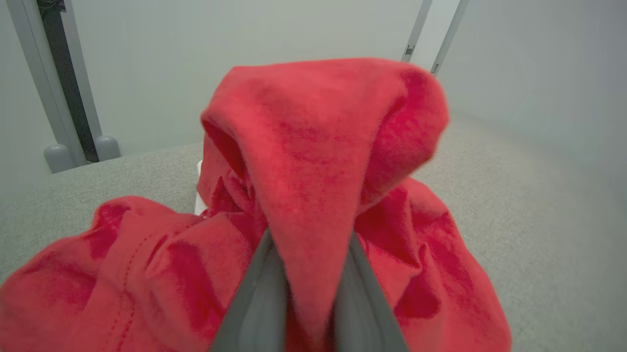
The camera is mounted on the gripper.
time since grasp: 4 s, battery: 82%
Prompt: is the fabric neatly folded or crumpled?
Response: crumpled and bunched up

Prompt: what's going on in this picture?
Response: a gripper is holding up a bunched piece of red fabric over a speckled grey surface, with pale panels behind it.

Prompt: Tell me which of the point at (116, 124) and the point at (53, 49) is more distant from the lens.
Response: point at (116, 124)

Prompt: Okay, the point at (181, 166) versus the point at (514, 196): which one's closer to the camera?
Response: point at (181, 166)

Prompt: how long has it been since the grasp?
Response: 4 s

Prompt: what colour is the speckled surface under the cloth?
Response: light grey

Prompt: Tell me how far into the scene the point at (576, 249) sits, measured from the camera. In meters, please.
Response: 0.266

